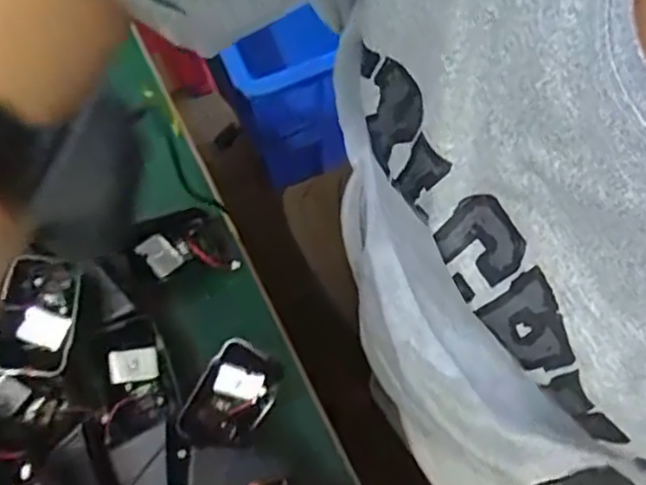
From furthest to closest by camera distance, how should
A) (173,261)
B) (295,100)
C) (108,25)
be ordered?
(295,100) → (173,261) → (108,25)

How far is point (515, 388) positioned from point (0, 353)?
0.306 metres

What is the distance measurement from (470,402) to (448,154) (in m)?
0.252

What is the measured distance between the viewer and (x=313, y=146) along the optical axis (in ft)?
2.630

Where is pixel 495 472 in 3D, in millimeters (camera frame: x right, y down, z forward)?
(132, 175, 496)

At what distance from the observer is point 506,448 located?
1.570 ft

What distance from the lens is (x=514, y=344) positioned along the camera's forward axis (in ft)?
1.025

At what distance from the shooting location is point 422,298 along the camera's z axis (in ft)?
1.440

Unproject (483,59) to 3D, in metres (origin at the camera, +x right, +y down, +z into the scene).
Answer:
(0.066, -0.075, 0.263)

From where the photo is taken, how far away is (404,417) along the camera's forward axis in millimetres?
554

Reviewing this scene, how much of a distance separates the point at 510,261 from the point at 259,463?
208mm

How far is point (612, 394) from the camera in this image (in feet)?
0.880

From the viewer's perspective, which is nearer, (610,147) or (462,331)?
(610,147)

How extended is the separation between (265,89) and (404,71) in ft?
1.216

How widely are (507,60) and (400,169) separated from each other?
89 millimetres

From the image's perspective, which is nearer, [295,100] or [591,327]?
[591,327]

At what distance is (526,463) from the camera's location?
0.472 m

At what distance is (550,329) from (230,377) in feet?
0.696

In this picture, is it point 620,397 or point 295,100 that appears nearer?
point 620,397

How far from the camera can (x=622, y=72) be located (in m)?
0.199

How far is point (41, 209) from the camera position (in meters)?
0.263

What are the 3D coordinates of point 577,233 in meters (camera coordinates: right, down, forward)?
(0.105, -0.004, 0.266)

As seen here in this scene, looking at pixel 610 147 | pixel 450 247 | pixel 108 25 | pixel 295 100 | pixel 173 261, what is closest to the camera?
pixel 610 147
